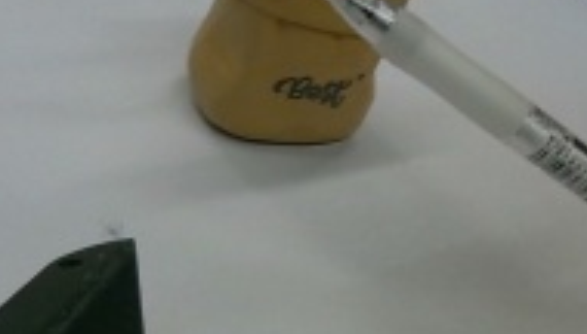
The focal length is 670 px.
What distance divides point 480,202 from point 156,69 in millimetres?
165

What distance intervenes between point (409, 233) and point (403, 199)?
22 mm

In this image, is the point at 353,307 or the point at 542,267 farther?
the point at 542,267

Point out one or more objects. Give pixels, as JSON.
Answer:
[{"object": "printed band", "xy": [573, 165]}]

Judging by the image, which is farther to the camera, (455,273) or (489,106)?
(455,273)

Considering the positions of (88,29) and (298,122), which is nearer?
(298,122)

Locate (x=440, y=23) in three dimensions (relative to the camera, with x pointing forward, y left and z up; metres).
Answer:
(0.468, -0.102, 0.099)

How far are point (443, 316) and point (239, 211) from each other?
8.7 centimetres

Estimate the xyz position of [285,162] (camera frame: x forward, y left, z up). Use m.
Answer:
(0.295, 0.003, 0.002)

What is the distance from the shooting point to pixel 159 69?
1.076 ft

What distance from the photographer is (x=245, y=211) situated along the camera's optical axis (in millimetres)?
263

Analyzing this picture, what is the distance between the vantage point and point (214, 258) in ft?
0.78

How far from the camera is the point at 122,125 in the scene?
0.29m

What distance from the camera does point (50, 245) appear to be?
0.737 ft

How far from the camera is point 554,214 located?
1.045ft

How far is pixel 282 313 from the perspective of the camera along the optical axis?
0.741 ft

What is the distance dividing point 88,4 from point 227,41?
0.379 ft

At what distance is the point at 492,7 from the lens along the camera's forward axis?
52.3cm
